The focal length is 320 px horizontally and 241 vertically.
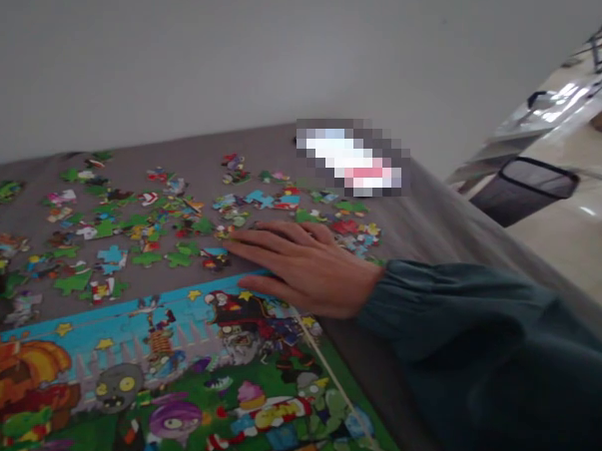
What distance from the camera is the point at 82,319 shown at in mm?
240

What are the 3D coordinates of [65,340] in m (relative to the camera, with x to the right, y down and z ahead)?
(-0.184, 0.121, 0.225)

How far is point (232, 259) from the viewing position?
31.4 cm

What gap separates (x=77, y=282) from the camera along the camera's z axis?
0.260 meters

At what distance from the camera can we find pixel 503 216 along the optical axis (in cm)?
134.7

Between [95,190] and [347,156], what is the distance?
32.5 cm

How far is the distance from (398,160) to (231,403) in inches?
15.79

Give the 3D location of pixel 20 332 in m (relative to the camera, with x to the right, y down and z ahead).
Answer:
(-0.222, 0.114, 0.221)

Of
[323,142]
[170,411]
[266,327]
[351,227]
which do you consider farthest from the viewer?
[323,142]

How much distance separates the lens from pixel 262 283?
0.277 m

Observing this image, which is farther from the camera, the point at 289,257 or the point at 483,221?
the point at 483,221

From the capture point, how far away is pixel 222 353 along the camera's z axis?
0.820 ft

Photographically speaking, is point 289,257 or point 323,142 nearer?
point 289,257

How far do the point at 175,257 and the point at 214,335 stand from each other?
10.2 cm

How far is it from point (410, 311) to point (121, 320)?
8.77 inches

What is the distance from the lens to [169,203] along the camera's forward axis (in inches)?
13.41

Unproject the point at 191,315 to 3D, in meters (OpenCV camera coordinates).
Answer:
(-0.094, 0.103, 0.264)

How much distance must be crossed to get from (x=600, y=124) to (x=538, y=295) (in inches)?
102.85

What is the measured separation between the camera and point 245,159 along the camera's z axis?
0.413 m

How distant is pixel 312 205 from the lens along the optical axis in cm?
38.1

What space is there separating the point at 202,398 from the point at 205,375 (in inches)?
0.71

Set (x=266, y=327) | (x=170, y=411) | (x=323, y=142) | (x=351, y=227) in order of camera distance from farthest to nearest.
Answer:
(x=323, y=142), (x=351, y=227), (x=266, y=327), (x=170, y=411)
